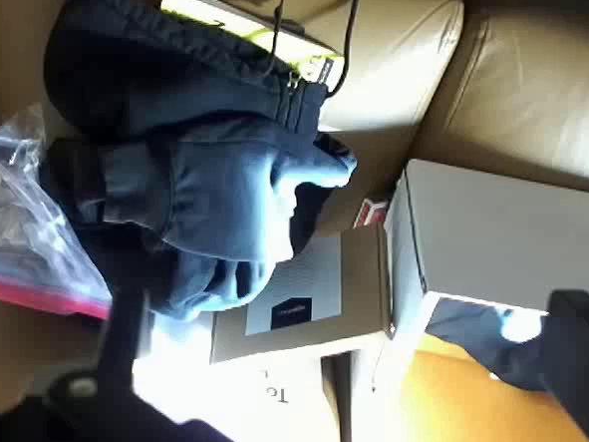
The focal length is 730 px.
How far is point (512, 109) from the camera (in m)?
0.902
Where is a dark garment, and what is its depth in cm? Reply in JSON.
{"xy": [202, 167], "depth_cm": 75.1}
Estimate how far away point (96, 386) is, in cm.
11.7
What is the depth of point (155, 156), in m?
0.771
